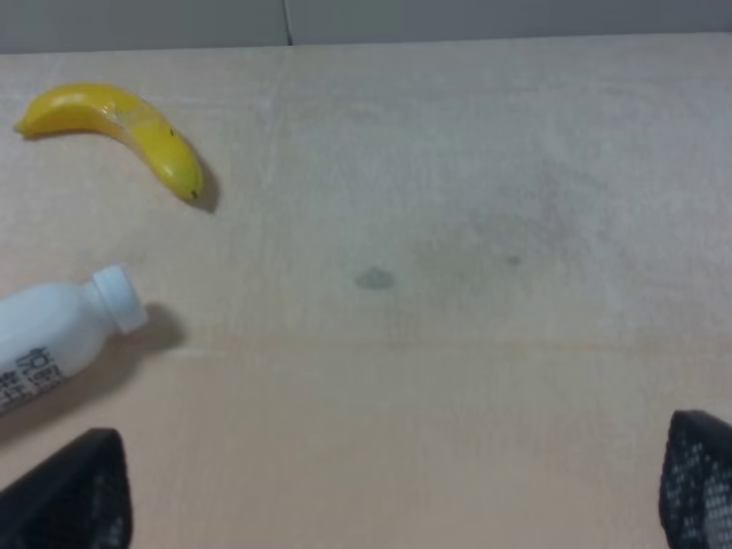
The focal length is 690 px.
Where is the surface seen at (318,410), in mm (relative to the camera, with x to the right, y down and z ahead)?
(-24, 70, 370)

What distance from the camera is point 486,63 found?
1.806 ft

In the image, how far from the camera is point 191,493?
13.58 inches

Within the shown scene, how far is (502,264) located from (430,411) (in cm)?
11.1

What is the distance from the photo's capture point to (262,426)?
366 millimetres

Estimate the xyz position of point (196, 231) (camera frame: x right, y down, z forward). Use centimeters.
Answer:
(-10.9, -3.1, 45.0)

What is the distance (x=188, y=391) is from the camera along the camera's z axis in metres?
0.380

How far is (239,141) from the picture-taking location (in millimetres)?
501

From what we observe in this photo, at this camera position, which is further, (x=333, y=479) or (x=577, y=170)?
(x=577, y=170)

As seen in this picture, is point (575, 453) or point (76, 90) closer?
point (575, 453)

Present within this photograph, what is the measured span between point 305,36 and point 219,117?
0.104m

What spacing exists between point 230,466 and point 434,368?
0.394ft

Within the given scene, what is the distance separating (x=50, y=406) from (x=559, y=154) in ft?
1.186

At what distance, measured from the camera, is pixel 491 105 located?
0.520 m

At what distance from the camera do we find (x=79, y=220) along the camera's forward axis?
1.507ft

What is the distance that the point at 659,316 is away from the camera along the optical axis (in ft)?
1.319

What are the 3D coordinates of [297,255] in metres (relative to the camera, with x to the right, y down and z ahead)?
(-0.042, -0.015, 0.435)

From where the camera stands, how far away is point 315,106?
0.522 metres

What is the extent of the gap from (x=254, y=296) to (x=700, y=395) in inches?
10.02

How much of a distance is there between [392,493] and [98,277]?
0.196 metres

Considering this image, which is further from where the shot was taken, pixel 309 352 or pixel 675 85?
pixel 675 85
